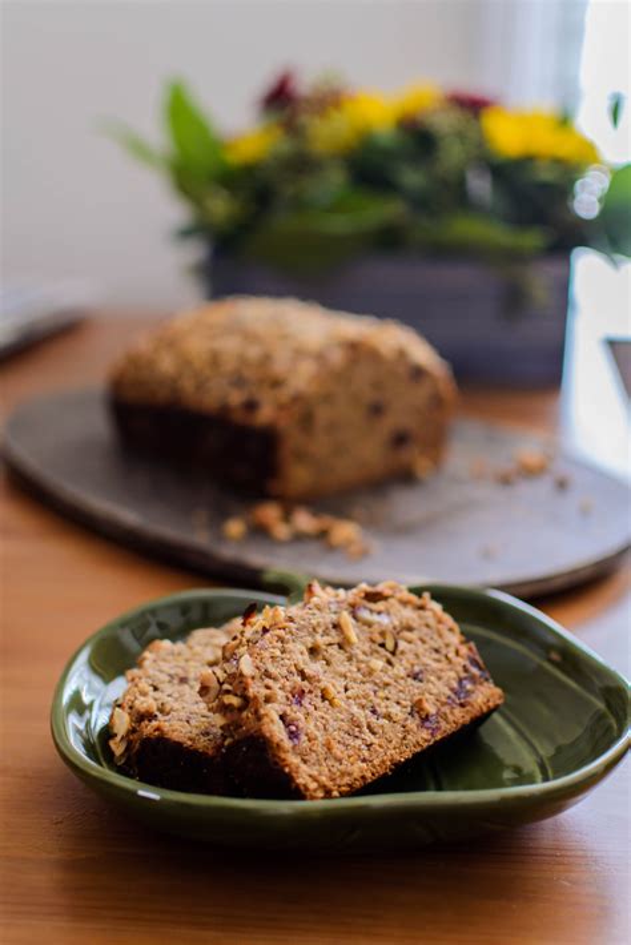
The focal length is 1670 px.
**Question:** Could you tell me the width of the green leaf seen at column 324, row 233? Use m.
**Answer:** 0.04 meters.

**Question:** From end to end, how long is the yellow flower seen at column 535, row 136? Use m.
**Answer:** 0.09 meters.

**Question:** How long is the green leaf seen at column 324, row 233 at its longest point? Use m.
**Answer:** 0.12 meters.

